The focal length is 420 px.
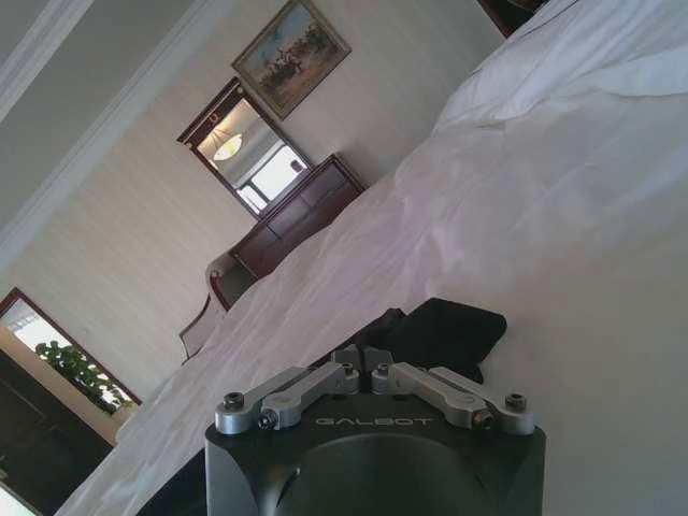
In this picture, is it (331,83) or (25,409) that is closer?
(331,83)

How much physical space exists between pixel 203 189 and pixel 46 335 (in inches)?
100.04

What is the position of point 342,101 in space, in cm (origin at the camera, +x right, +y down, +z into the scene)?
(2.8, -130.9, 343.9)

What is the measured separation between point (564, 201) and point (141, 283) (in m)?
4.215

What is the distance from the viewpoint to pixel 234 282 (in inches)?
133.36

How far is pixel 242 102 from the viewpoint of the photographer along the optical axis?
11.419ft

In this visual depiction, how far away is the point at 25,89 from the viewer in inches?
103.35

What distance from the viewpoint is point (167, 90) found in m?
3.522

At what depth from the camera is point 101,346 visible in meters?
4.204

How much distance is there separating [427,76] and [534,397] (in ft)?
11.602

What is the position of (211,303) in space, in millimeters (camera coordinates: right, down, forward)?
(-1184, 392, 3907)

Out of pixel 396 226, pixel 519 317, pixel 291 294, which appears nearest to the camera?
pixel 519 317

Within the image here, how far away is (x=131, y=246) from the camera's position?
391.1 cm

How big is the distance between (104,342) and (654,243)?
475.9cm

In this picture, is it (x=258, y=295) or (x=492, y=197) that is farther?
(x=258, y=295)

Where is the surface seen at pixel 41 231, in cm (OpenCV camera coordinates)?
(-279.9, -28.1, 393.1)

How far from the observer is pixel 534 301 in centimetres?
26.9

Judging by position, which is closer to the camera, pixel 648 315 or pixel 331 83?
pixel 648 315

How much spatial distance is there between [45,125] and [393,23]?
2724 mm

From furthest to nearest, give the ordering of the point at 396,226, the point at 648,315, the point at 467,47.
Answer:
the point at 467,47 → the point at 396,226 → the point at 648,315

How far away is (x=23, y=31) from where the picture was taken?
96.53 inches

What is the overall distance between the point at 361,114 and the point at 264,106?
0.805 meters

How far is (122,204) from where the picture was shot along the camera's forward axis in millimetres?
3810
